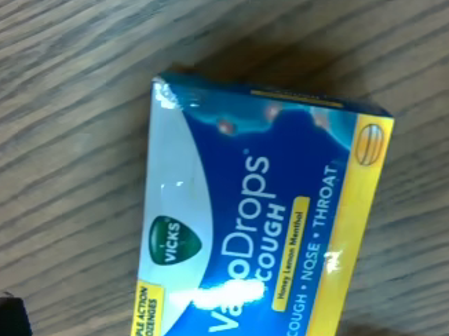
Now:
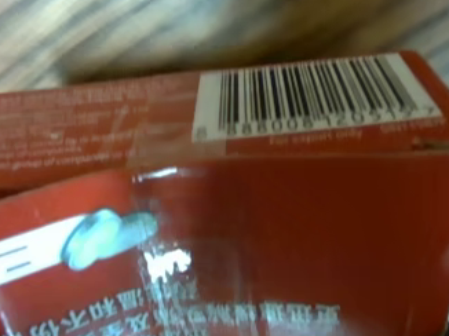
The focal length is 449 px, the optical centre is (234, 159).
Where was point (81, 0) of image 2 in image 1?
out of view
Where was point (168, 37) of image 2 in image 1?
out of view
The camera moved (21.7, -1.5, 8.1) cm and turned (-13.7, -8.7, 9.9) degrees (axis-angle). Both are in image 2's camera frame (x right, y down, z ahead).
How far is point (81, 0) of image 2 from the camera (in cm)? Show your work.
In image 1: out of view, so can't triangulate
Estimated depth ≈ 8.0 cm
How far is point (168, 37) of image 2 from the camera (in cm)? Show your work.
In image 1: out of view, so can't triangulate
Estimated depth ≈ 8.2 cm
